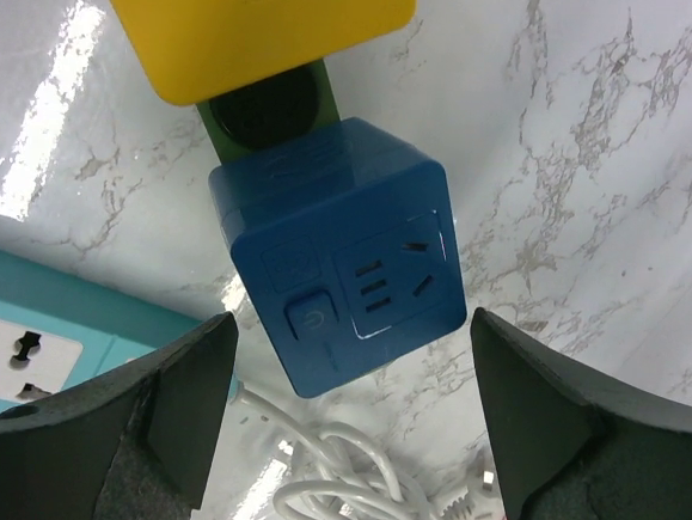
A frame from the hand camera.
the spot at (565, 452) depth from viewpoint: 3.2 inches
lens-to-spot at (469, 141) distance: 8.7 inches
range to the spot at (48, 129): 6.6 inches
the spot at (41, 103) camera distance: 6.4 inches
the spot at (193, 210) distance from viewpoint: 7.7 inches
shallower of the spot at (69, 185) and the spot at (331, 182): The spot at (331, 182)
